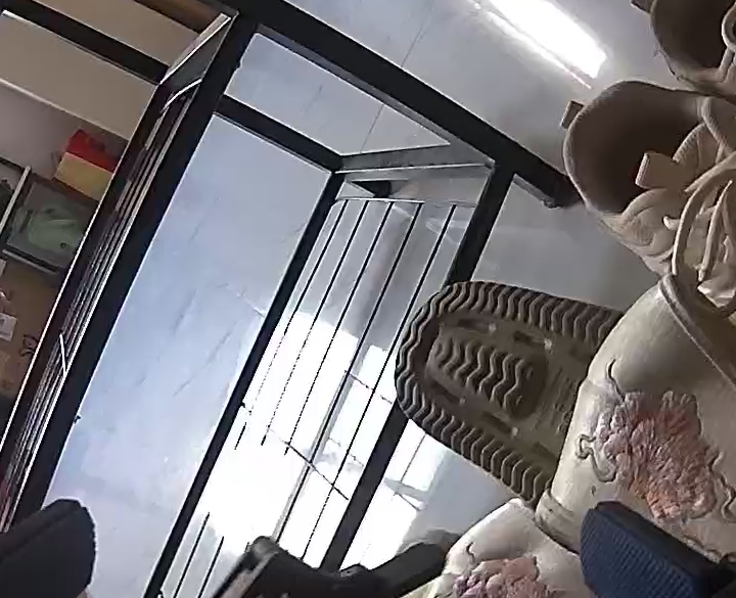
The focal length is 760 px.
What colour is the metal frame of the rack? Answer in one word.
Black
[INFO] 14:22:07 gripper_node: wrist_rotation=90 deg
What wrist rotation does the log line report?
The log reports a wrist rotation of 90 degrees.
Where along the depth axis is the floral shoes at 692,467, counting from the camera?
Approx. 22.7 centimeters
Verify: the spot at pixel 263,81 has smaller depth from the camera than the spot at pixel 132,247. Reply YES or NO.
NO
Camera-to-spot at pixel 556,322 range?
Approx. 35.7 centimeters
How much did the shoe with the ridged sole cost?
Can't tell from the photo.
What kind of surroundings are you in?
You are indoors, among shoes and black metal racks, with a bright light shining nearby.
